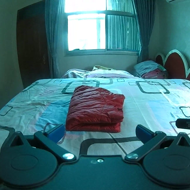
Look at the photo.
Between the red jacket @ (95, 108) and the bed @ (154, 102), the distance is thirty-eight centimetres.
Of the pair the spot at pixel (32, 103) and the red jacket @ (95, 108), the one farther out is the spot at pixel (32, 103).
The depth of the spot at pixel (113, 119) is thirty-seven centimetres.
Relative to the camera, the bed @ (154, 102) sits at a depth of fifty-seven centimetres.
From where the picture was taken, the spot at pixel (166, 98) is about sixty centimetres away.
